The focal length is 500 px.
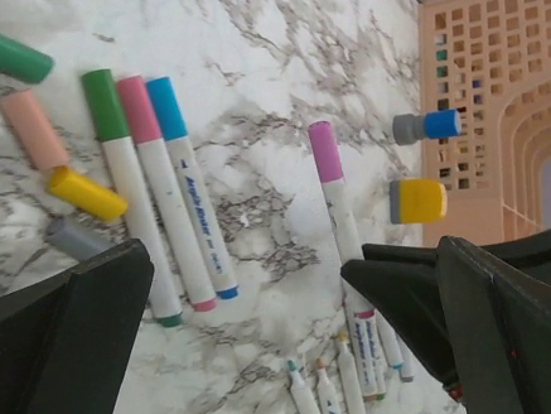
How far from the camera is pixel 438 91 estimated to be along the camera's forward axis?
57.1cm

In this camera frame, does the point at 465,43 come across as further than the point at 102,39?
Yes

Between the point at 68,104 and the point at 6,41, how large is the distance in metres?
0.036

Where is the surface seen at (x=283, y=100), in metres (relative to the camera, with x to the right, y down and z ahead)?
(0.006, -0.074, 0.342)

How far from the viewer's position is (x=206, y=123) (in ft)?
0.916

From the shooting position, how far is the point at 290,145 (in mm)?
347

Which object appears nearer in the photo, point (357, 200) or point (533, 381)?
point (533, 381)

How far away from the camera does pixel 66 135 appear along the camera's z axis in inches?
8.32

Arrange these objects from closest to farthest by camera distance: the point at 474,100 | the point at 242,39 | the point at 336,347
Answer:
the point at 242,39, the point at 336,347, the point at 474,100

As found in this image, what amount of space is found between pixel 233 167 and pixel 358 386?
0.213m

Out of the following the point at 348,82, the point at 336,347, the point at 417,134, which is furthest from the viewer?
the point at 417,134

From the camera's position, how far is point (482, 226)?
0.517m

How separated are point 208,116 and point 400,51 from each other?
1.092ft

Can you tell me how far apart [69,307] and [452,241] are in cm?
9.6

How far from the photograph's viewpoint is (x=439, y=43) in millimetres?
577

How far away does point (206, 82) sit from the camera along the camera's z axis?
28.1 cm

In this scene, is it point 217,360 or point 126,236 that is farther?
point 217,360

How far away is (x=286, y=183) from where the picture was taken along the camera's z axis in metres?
0.341

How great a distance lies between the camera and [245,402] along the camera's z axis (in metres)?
0.295

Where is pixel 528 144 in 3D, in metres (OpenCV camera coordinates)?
(0.375, -0.092, 0.697)

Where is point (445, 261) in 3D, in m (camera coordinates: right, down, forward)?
(0.049, 0.016, 0.138)

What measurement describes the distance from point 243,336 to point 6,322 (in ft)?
0.718

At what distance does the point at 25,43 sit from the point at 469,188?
460 millimetres
